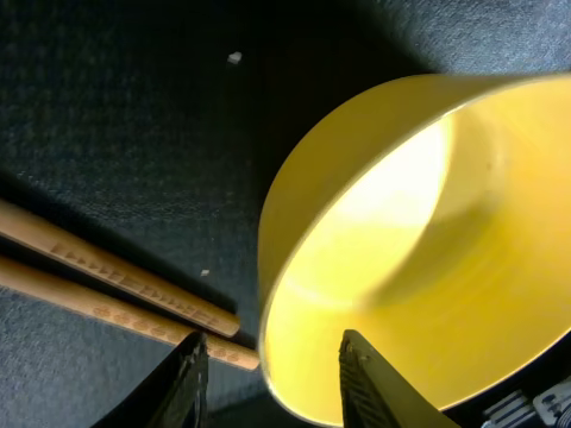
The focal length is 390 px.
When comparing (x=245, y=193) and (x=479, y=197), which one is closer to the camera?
(x=245, y=193)

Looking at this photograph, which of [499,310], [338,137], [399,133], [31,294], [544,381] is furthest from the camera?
[544,381]

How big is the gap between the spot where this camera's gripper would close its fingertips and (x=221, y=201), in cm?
5.0

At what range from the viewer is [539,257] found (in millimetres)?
140

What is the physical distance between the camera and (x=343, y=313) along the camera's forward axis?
16.1 centimetres

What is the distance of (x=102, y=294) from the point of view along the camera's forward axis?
127mm

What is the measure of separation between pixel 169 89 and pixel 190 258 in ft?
0.186

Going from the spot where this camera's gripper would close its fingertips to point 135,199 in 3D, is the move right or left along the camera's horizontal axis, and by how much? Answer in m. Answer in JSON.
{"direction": "left", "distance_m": 0.041}

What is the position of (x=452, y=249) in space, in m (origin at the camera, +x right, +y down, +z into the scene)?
(0.069, 0.014, 0.160)

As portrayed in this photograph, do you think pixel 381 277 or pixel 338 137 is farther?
pixel 381 277

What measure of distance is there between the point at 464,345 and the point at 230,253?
96 mm

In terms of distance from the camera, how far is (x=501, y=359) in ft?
0.463

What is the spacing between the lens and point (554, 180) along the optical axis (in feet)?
0.414

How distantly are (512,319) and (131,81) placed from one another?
0.151 metres

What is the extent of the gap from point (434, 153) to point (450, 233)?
0.039 metres

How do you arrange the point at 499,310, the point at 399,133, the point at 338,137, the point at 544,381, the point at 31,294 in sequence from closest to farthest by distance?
1. the point at 399,133
2. the point at 338,137
3. the point at 31,294
4. the point at 499,310
5. the point at 544,381

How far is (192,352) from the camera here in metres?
0.080

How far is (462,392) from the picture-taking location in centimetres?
14.0

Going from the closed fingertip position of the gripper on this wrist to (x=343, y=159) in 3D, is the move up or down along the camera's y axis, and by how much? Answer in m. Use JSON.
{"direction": "up", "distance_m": 0.045}

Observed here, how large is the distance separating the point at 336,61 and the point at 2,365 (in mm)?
149

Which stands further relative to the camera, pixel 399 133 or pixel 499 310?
pixel 499 310

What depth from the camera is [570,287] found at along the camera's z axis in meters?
0.133

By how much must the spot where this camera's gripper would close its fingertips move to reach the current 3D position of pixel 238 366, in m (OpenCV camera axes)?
(-0.017, 0.033, 0.073)

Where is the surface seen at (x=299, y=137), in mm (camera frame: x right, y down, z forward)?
(4, -23, 118)

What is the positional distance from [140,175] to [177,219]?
0.019 m

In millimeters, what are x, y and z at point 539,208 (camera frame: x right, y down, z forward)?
(89, -2, 136)

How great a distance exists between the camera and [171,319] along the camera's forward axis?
0.143 m
